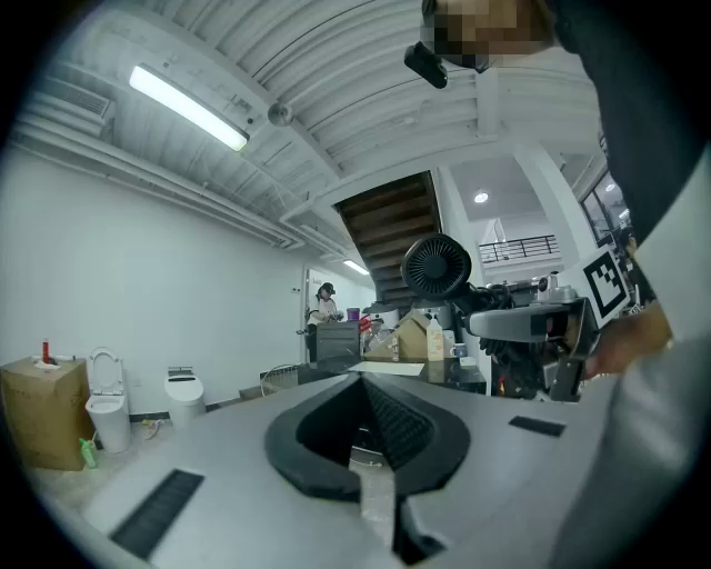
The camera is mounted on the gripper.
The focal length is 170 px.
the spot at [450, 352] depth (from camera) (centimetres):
94.7
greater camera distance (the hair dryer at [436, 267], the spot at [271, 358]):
spot at [271, 358]
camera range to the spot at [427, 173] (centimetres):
169.2
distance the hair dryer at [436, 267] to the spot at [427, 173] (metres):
2.136
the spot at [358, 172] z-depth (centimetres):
160.1
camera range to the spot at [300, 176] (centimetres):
184.1
